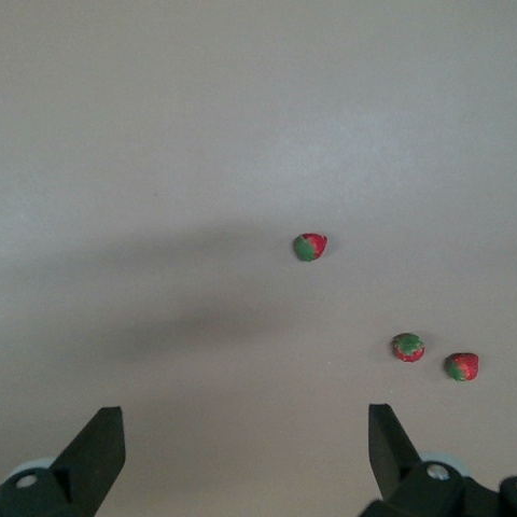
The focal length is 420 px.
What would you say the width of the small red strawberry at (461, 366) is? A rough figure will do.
approximately 35 millimeters

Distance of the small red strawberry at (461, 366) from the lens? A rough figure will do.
approximately 484 millimeters

